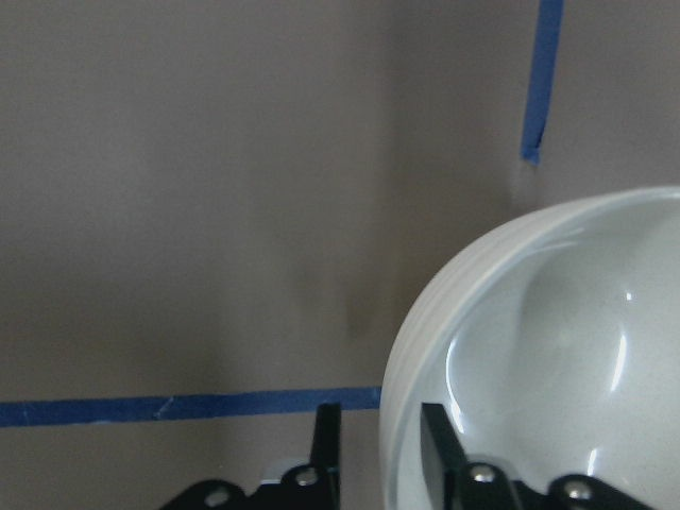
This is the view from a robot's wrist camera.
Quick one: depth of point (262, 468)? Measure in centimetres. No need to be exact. around 20 centimetres
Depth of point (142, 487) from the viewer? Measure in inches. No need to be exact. around 8 inches
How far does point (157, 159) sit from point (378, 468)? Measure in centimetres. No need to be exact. around 15 centimetres
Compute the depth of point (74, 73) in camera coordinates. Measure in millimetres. around 160 millimetres
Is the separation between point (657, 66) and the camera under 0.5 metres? yes
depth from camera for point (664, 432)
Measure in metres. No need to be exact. around 0.21 metres
